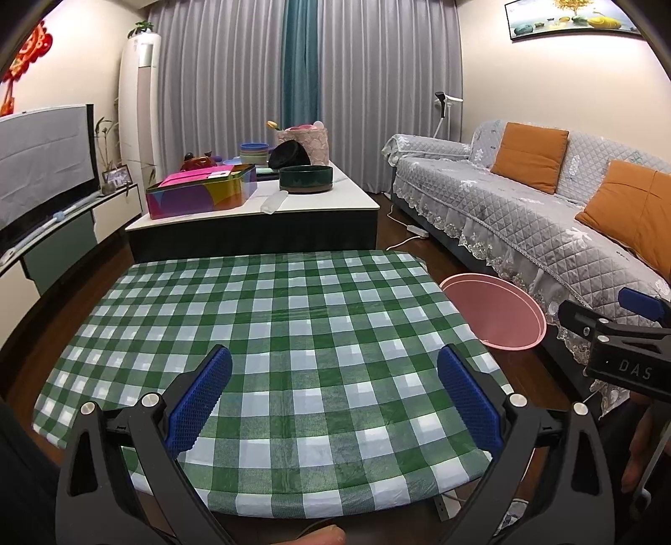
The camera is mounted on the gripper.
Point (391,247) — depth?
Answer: Depth: 1.35 metres.
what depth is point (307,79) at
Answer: I'd say 1.75 metres.
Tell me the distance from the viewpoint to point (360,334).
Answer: Close to 0.35 metres.
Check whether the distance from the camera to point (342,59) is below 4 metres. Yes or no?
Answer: yes
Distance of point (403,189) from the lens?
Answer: Maybe 1.66 metres.
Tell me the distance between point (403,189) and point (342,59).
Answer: Around 1.40 metres, point to point.
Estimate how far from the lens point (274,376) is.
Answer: Point (274,376) sits about 0.28 metres away.
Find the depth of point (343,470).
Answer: I'd estimate 0.19 metres.
